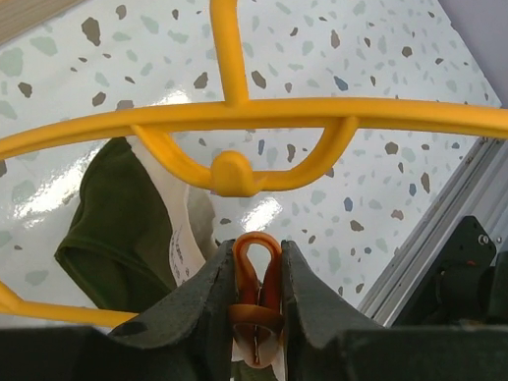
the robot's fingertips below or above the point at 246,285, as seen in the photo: above
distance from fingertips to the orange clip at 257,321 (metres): 0.04
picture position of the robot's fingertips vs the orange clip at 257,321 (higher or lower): higher
